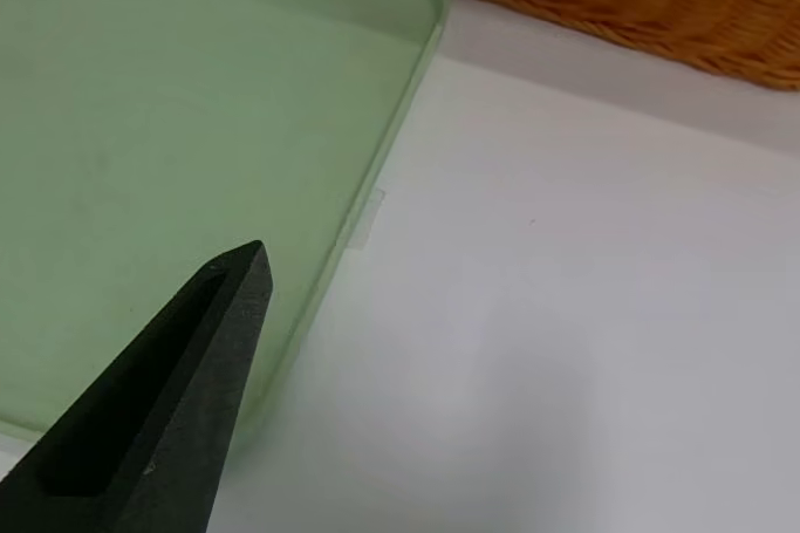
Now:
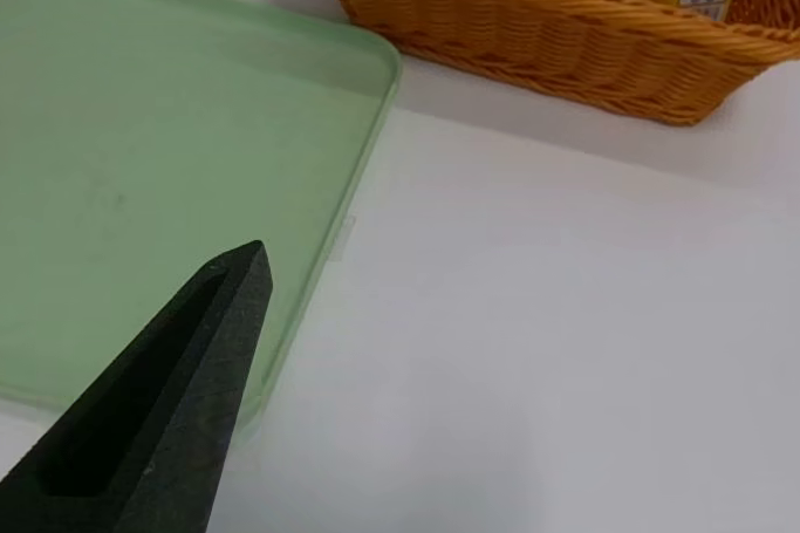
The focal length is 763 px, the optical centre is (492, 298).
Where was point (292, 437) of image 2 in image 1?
[288, 477]
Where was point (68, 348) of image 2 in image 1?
[25, 350]
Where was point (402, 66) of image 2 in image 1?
[448, 5]
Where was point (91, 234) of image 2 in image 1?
[64, 206]
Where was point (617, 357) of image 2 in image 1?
[697, 388]
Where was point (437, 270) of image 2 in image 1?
[479, 265]
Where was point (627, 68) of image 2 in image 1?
[727, 16]
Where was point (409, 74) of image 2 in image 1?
[457, 15]
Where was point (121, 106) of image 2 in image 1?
[111, 46]
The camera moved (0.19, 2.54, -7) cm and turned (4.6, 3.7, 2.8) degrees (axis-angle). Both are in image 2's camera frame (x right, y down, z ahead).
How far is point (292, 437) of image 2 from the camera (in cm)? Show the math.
Same point in image 1: (288, 477)
Lens distortion: small
Without the rotation = (288, 477) rotated by (-4.6, -3.7, -2.8) degrees = (240, 559)
Parallax in y = 559 − 437 = 122 px
Pixels from centre = 559 − 298 = 261 px
Depth = (focal length × move down − pixels from centre × move ahead) / parallax = (763 × 2.54 − 261 × (-7)) / 122 = (1938.02 − (-1827)) / 122 = 3765.02 / 122 = 30.9 cm
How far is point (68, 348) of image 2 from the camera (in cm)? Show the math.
Same point in image 1: (25, 350)
Lens distortion: small
Without the rotation = (25, 350) rotated by (-4.6, -3.7, -2.8) degrees = (-46, 441)
Parallax in x = -46 − 68 = -114 px
Pixels from centre = -46 − 492 = -538 px
Depth = (focal length × move right − pixels from centre × move ahead) / parallax = (763 × 0.19 − (-538) × (-7)) / (-114) = (144.97 − 3766) / (-114) = -3621.03 / (-114) = 31.8 cm
